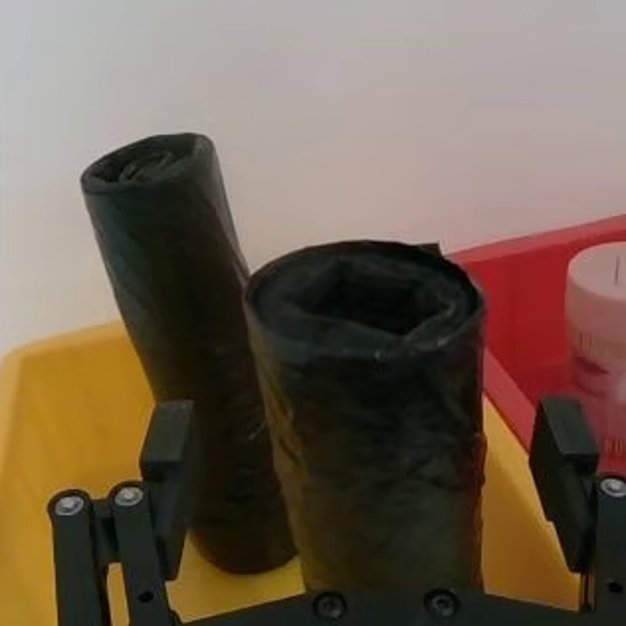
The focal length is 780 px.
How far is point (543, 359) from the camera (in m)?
0.410
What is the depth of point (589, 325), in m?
0.314
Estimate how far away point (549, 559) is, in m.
0.222
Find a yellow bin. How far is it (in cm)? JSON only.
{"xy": [72, 405], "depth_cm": 37.6}
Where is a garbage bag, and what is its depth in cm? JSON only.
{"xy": [155, 197], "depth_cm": 23.2}
